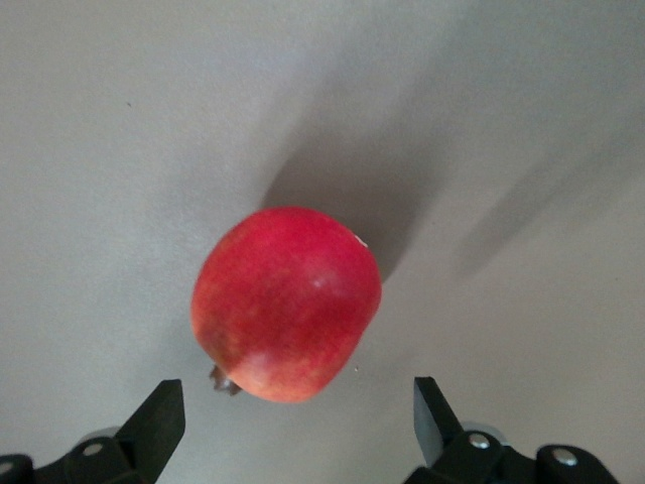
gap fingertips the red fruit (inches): 2
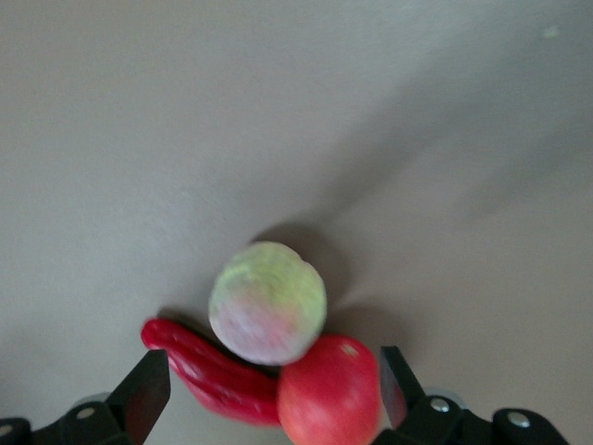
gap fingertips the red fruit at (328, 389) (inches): 3
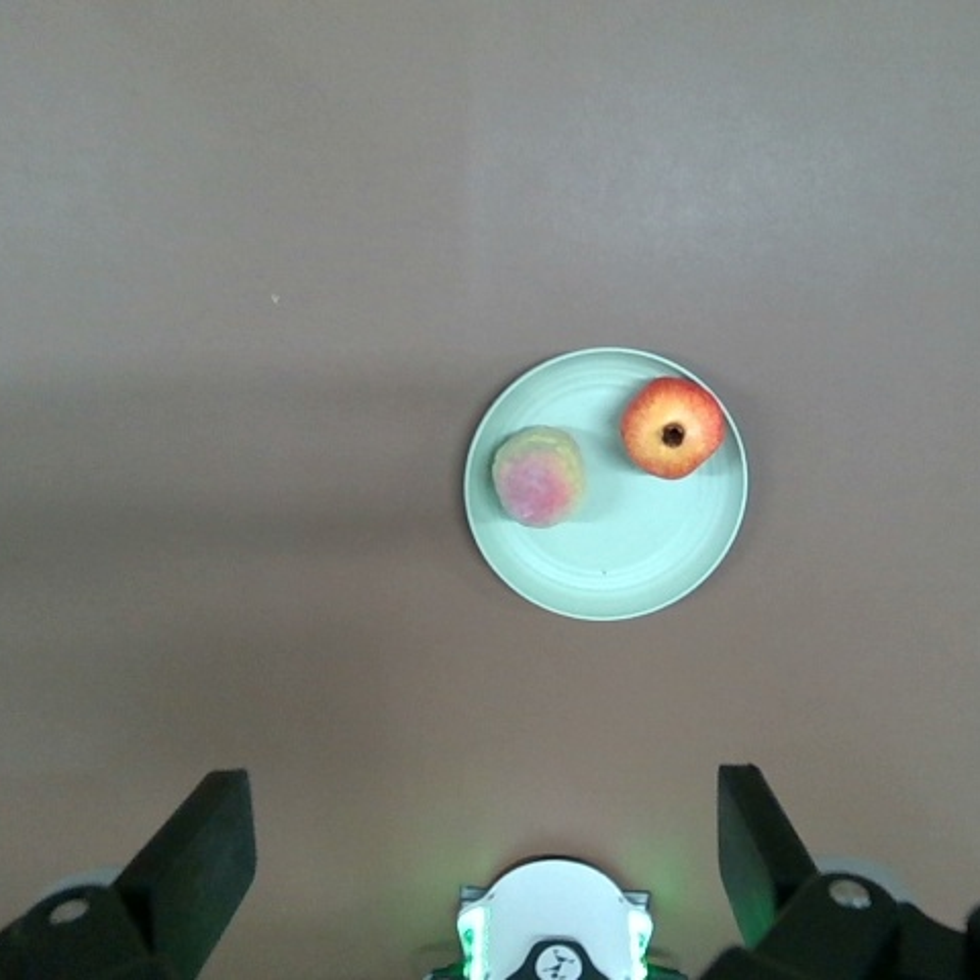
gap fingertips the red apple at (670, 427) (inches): 17
